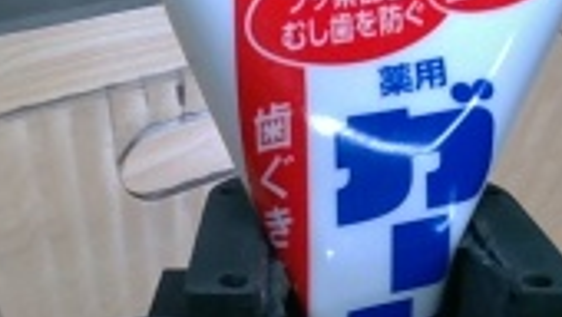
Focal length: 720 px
The straight-line distance between the white toothpaste tube at pixel x=388, y=110 and pixel x=358, y=51 is 0.3 in.
Between the white toothpaste tube at pixel x=388, y=110 and pixel x=140, y=137, the nearer to the camera turns out to be the white toothpaste tube at pixel x=388, y=110.
The distance from the camera to pixel x=358, y=51 is 3.0 in.
Pixel x=471, y=133 appears at a camera distance of 3.2 in.
